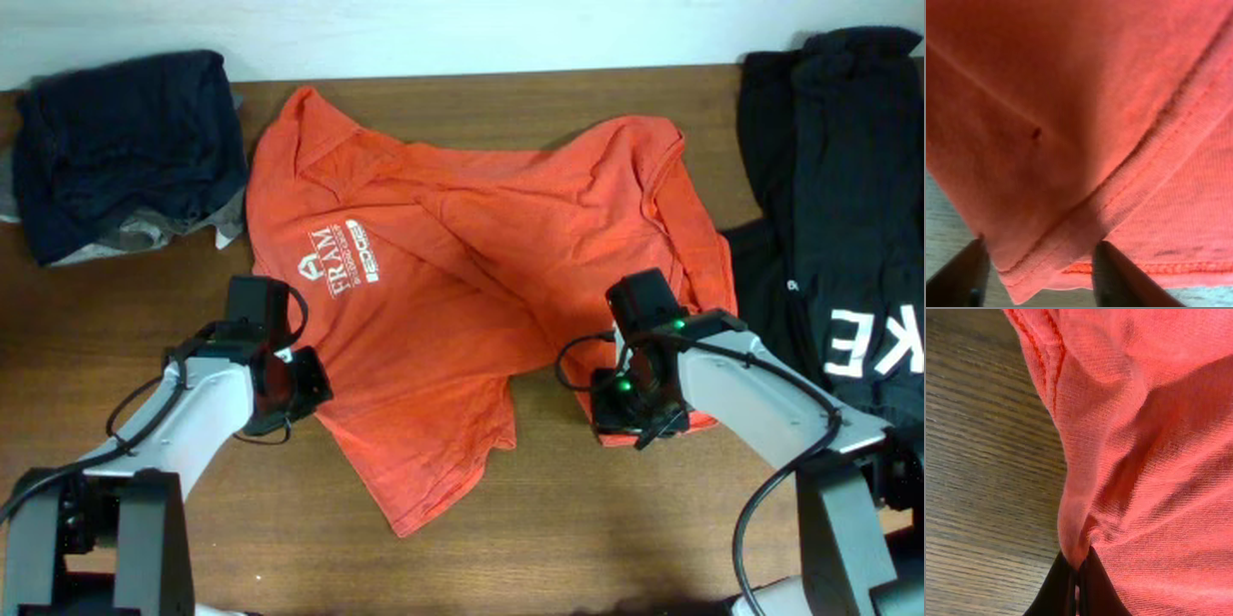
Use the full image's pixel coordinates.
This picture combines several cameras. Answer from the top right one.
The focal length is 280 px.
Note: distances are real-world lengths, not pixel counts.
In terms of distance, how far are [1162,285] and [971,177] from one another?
0.082 metres

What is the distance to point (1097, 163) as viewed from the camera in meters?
0.085

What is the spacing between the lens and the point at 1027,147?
0.082 metres

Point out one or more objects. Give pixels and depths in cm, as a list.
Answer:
- shirt [1050, 247]: 9.4 cm

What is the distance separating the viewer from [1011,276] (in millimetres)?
98

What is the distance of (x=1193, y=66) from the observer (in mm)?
76

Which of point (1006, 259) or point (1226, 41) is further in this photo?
point (1006, 259)

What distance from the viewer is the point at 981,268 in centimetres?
8.4

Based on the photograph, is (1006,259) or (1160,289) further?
(1006,259)

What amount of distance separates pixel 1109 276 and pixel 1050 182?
0.031m

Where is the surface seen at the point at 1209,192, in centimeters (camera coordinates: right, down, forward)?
(4.0, 1.2, 9.2)

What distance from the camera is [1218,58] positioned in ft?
0.246

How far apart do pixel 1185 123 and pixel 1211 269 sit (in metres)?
0.058

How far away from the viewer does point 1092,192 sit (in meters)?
0.089

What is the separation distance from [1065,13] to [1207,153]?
0.183 ft

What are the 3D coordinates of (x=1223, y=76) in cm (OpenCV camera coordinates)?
(3.6, -2.0, 7.7)

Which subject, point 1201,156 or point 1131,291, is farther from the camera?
point 1201,156

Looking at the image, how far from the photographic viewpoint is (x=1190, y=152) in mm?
86
